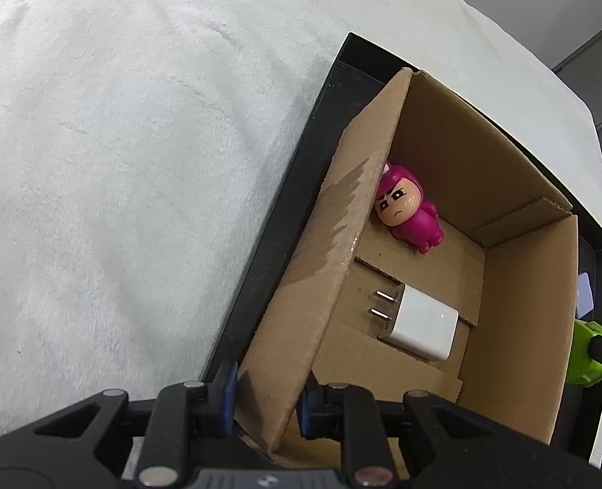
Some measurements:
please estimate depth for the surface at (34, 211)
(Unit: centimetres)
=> 17.2 cm
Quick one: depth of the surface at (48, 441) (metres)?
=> 0.056 m
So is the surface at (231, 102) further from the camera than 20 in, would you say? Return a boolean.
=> false
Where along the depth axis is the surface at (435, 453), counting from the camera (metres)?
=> 0.064 m
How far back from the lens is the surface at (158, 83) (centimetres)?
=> 22.3 cm
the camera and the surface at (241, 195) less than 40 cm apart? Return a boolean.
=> true
